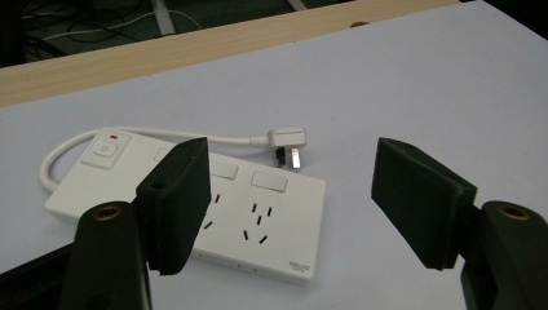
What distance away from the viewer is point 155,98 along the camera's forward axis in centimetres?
31.7

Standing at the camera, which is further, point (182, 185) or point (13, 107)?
point (13, 107)

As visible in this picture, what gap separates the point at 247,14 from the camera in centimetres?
176.0

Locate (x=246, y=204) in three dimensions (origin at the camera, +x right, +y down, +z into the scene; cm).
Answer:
(-2.3, 4.0, 23.0)

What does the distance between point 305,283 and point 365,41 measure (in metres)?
0.344

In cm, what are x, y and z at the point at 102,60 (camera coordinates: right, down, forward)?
(-23.0, -12.8, 37.4)

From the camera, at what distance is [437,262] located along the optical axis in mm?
77

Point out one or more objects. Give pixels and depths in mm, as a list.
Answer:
- white plug (287, 138): 260 mm
- white rectangular plastic power strip (259, 218): 224 mm

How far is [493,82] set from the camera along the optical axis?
38.1 centimetres

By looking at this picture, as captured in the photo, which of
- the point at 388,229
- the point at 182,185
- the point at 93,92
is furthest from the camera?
the point at 93,92

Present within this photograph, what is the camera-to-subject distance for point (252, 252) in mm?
209

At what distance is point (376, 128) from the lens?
319 millimetres

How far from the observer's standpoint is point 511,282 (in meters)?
0.053

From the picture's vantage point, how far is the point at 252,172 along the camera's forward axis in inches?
9.70

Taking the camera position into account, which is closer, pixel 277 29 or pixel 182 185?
pixel 182 185

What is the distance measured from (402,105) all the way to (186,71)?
0.880ft

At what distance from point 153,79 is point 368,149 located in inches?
10.32

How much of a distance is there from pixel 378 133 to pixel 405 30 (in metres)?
0.224
